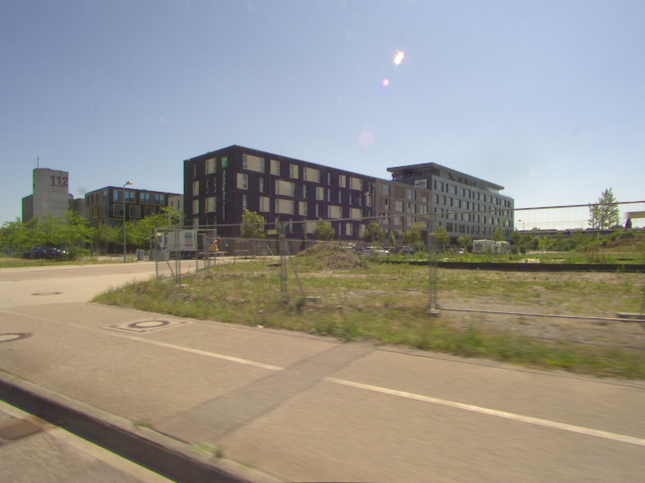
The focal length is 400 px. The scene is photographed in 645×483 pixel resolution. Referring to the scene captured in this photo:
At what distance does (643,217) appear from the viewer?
6.12m

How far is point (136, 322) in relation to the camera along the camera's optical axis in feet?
23.7

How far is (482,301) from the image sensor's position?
10205mm

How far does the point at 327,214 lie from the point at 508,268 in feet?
161

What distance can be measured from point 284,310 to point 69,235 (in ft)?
154

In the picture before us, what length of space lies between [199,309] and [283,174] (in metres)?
60.2

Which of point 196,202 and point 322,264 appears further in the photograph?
point 196,202

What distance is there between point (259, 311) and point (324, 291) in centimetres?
569

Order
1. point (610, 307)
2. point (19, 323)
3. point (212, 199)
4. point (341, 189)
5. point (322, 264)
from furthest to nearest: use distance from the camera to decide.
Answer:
point (341, 189) > point (212, 199) > point (322, 264) > point (610, 307) > point (19, 323)

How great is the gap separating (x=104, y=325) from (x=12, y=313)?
2828 mm

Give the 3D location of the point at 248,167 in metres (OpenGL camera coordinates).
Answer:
(-11.49, 11.08, -61.64)

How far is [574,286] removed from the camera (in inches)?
583

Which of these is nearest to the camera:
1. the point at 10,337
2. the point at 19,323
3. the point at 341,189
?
the point at 10,337

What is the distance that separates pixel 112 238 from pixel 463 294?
80.1 meters

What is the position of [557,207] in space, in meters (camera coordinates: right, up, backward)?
(4.01, 0.55, -6.72)

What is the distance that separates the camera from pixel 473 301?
1014 centimetres

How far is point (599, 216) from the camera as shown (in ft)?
109

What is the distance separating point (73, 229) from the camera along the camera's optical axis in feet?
147

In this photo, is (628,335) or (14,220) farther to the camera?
(14,220)

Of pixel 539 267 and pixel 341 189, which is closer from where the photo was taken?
pixel 539 267

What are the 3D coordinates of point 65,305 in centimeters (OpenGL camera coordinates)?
(-594, -143, -919)

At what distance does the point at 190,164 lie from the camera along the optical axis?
6911 cm

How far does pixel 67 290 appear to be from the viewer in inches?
494
